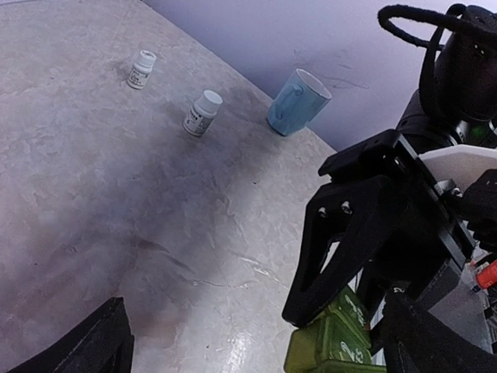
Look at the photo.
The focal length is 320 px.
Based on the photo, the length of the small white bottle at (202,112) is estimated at 0.066 m.
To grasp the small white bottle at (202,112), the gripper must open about 0.034 m.
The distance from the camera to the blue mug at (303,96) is 0.527 m.
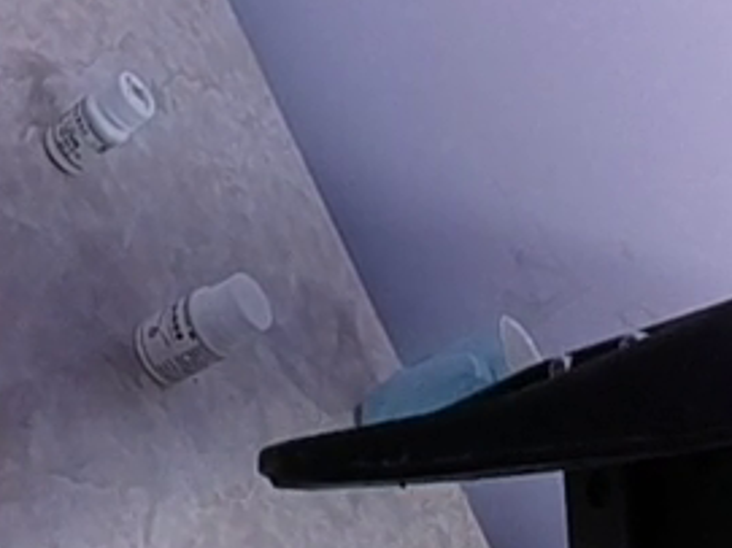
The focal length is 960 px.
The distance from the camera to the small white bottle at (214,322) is 0.419 m.
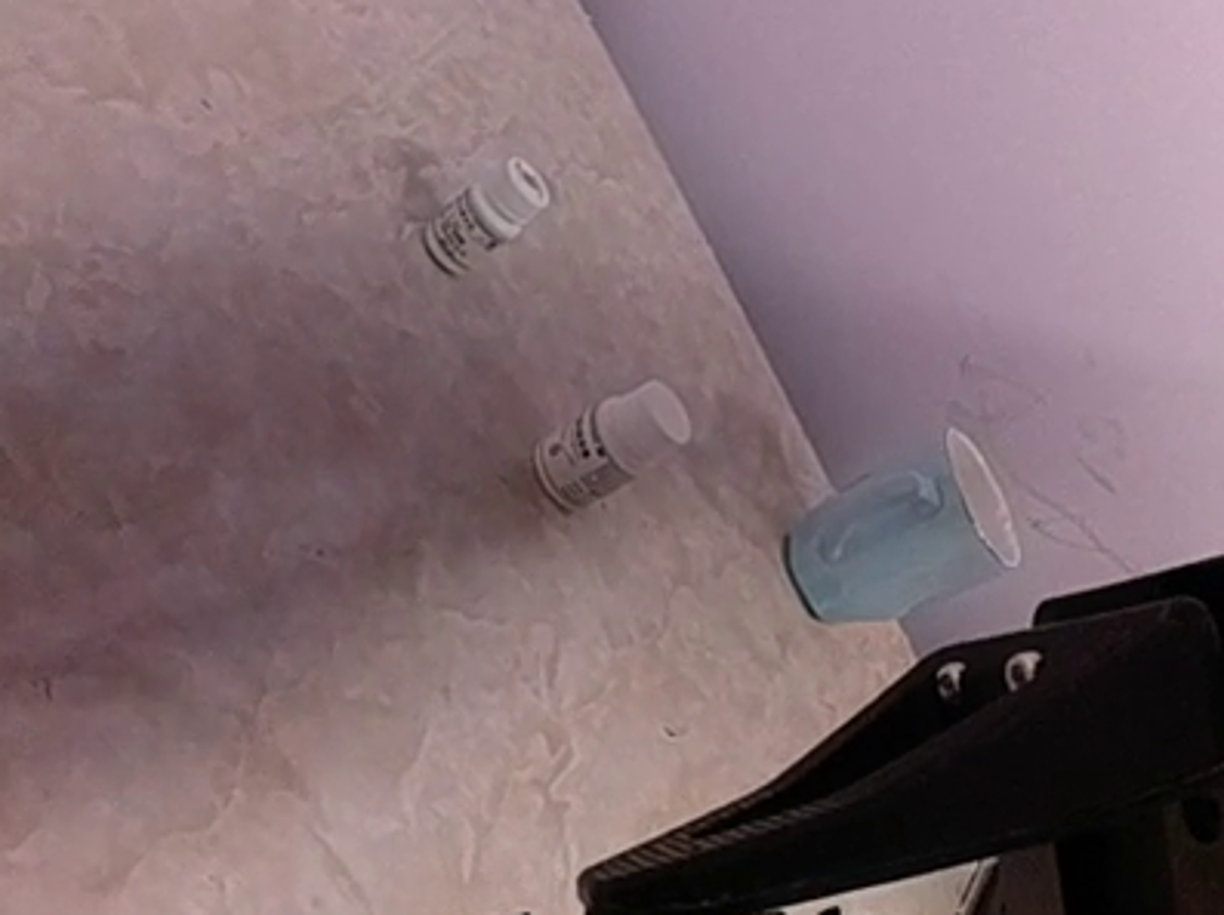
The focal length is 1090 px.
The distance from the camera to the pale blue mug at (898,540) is 0.548 m.
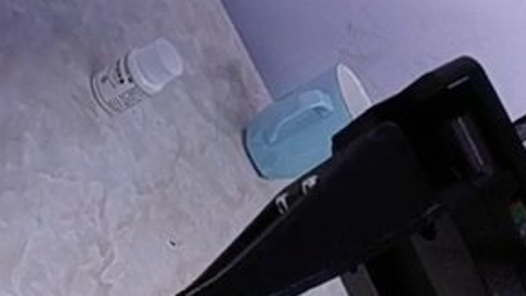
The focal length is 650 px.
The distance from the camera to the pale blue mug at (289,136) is 0.567 m.
